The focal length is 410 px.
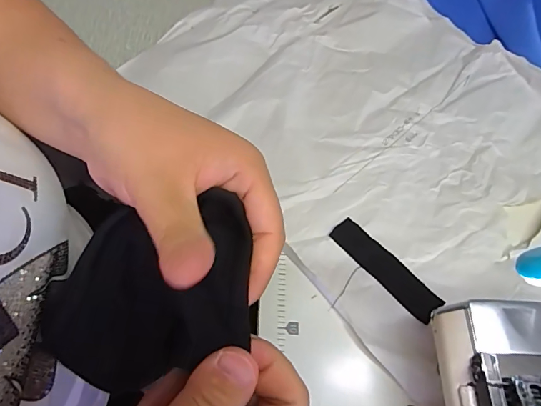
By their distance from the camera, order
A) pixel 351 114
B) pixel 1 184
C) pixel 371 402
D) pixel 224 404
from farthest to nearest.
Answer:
1. pixel 351 114
2. pixel 371 402
3. pixel 1 184
4. pixel 224 404

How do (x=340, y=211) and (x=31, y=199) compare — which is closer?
(x=31, y=199)

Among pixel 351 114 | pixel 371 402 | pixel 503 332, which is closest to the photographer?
pixel 503 332

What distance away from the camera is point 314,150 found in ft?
1.478

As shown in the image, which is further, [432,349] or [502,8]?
[502,8]

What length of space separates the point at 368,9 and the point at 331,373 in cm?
46.9

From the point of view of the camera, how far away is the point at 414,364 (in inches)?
13.71

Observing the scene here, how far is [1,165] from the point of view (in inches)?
9.00

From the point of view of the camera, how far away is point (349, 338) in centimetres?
35.9

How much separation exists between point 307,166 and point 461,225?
6.65 inches

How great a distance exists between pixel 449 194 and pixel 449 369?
8.57 inches

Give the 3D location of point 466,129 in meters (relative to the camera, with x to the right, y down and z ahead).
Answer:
(0.227, -0.085, 0.469)

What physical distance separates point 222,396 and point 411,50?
0.515 meters

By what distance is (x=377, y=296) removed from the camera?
0.379 metres

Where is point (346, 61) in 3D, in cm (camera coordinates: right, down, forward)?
(10.0, -18.4, 52.8)

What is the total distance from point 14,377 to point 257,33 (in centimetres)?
45.2

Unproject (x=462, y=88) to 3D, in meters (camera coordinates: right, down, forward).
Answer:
(0.235, -0.139, 0.496)

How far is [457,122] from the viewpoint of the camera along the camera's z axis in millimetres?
475

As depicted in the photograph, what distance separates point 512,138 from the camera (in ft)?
1.507

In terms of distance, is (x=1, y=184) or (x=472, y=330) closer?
(x=1, y=184)

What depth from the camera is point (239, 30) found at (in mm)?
523

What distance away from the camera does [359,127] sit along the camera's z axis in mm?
476

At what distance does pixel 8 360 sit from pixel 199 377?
15.3cm
